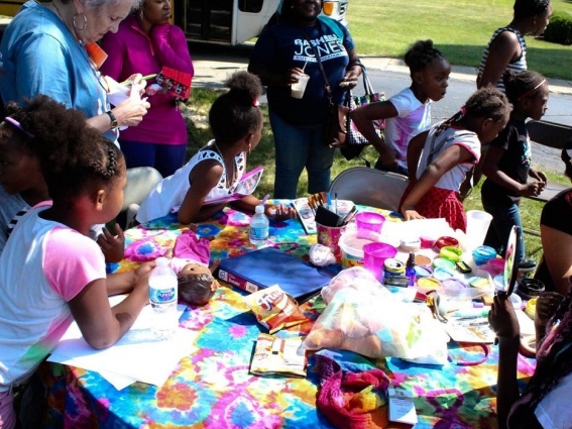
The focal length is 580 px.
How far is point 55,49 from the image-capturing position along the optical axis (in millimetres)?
2671

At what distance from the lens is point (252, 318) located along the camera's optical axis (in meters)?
2.19

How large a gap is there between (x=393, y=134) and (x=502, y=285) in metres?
1.98

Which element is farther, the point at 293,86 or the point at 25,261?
the point at 293,86

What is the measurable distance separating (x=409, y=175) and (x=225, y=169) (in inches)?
51.4

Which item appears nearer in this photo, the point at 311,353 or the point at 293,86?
the point at 311,353

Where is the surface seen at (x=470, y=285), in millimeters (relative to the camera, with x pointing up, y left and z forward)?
(-304, -794, 2484)

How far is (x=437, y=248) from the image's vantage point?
9.35 feet

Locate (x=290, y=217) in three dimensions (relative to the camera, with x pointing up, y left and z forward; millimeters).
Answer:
(-16, -22, 3139)

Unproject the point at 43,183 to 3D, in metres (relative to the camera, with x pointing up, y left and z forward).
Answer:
(0.13, 0.97, 2.36)

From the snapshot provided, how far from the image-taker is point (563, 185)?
518cm

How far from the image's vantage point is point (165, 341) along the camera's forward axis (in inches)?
79.3

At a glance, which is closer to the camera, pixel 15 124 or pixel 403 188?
pixel 15 124

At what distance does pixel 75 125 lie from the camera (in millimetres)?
1943

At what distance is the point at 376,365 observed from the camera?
195 centimetres

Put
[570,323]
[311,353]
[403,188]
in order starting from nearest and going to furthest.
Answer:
[570,323] → [311,353] → [403,188]

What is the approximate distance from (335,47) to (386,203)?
1307mm

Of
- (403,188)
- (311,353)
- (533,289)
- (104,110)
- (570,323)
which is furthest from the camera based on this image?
(403,188)

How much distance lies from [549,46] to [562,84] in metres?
6.93

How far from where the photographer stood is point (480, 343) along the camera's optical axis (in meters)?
2.11

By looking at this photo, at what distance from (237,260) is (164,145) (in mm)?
1723

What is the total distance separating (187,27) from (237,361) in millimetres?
11290

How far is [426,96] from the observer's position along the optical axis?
4069 mm
